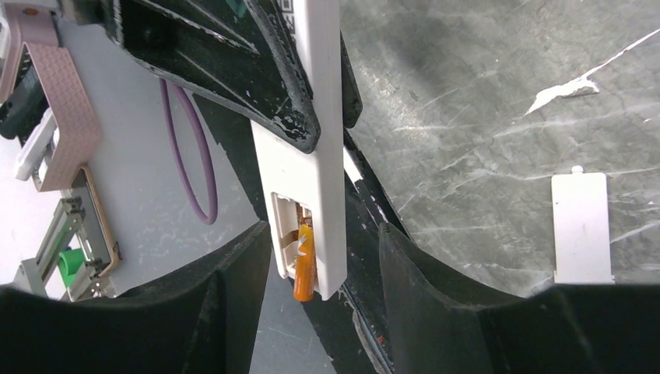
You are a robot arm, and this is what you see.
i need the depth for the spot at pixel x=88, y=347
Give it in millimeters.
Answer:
About 45 millimeters.
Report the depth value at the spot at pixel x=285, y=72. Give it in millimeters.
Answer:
I'd estimate 108 millimeters.
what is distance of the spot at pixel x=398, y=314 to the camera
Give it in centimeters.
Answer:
Maybe 9.7 centimeters.
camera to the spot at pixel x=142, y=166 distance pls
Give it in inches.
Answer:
About 17.2 inches.
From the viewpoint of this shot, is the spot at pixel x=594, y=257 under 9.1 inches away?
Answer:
yes
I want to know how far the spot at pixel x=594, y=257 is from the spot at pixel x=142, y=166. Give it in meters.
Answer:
My estimate is 0.471 meters.
